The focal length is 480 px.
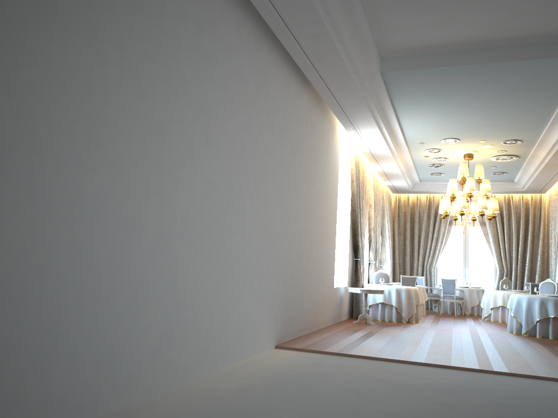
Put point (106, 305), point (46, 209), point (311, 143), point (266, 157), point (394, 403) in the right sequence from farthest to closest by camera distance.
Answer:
1. point (311, 143)
2. point (266, 157)
3. point (394, 403)
4. point (106, 305)
5. point (46, 209)

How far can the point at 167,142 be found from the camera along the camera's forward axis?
428 centimetres

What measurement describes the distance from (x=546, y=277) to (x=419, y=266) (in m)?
4.03

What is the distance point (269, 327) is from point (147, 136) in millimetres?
3628

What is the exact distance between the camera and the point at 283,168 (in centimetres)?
714

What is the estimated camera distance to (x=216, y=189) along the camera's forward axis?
516 cm

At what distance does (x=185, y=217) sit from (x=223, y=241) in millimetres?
863

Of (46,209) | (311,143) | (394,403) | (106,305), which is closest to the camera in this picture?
(46,209)

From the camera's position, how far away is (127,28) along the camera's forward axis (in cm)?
375

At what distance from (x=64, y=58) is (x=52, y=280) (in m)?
1.44

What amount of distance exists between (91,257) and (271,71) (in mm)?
4128

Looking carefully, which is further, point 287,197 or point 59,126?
point 287,197

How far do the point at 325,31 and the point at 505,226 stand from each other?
12780 millimetres

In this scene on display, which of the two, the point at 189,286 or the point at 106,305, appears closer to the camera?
the point at 106,305

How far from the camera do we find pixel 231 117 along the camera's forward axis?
18.0 ft

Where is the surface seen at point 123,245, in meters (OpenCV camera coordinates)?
(-1.20, 0.28, 3.74)

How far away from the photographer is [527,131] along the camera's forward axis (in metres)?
10.4

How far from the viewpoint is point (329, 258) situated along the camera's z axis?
982cm

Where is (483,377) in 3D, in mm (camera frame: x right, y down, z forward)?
(2404, 1987, 5694)

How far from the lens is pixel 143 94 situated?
3.94 metres

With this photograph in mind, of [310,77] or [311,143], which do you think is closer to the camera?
[310,77]

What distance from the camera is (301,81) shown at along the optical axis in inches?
311

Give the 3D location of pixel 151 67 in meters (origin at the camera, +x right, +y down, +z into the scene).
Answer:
(-1.07, -1.18, 4.04)
